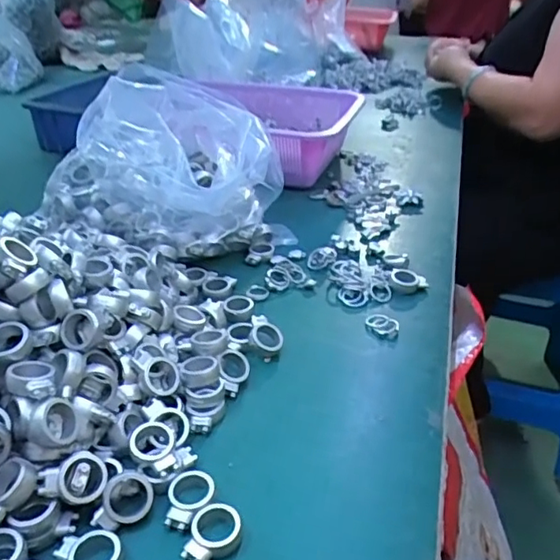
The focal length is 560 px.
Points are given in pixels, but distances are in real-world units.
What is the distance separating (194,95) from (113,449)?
1.174 ft

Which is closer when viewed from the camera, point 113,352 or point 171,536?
point 171,536

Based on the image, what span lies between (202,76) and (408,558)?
79.7 cm

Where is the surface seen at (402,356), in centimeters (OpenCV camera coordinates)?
(9.3, 5.8, 42.7)

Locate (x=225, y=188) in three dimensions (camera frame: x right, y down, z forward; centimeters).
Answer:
(-4.2, -6.9, 42.8)

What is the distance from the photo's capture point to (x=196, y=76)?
3.001 ft

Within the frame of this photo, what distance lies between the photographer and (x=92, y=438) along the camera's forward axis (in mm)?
338

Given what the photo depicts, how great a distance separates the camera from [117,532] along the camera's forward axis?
0.296m

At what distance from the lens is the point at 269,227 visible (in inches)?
22.43

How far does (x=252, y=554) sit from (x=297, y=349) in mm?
168

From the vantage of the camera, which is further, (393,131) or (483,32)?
(483,32)

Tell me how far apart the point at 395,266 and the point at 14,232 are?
1.057 feet

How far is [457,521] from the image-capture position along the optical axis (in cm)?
50.6

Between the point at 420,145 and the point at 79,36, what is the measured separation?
1205mm

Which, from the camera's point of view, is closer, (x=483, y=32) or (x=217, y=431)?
(x=217, y=431)

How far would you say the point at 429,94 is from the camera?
0.919m

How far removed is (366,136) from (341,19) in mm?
525

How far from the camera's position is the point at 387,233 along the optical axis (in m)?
0.592

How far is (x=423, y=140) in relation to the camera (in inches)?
31.71

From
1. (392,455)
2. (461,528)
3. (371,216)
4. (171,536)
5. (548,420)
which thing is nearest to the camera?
(171,536)

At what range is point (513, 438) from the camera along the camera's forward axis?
3.844 feet

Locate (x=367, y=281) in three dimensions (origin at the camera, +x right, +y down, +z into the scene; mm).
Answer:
(78, 2, 502)

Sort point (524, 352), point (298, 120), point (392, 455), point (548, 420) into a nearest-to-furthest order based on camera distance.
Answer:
point (392, 455), point (298, 120), point (548, 420), point (524, 352)
